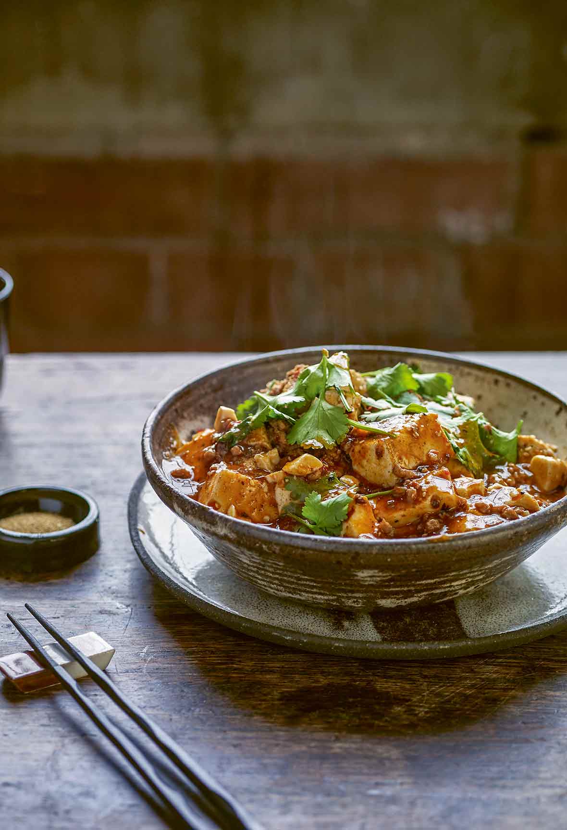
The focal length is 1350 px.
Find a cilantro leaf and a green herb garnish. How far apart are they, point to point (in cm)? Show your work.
Cilantro leaf: at (253, 419), depth ≈ 55.5 cm
Green herb garnish: at (325, 514), depth ≈ 50.3 cm
Difference in the image plane ≈ 4.5 cm
Depth difference = 55.5 − 50.3 = 5.2 cm
Straight-line distance = √(difference in the image plane² + depth difference²) = √(4.5² + 5.2²) = 6.9 cm
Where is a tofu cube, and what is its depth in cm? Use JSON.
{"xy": [399, 447], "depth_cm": 52.7}
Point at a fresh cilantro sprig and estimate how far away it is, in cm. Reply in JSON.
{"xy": [326, 417], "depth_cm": 54.1}
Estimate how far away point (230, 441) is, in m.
0.560
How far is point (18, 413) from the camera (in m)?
0.728
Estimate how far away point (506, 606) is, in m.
0.520
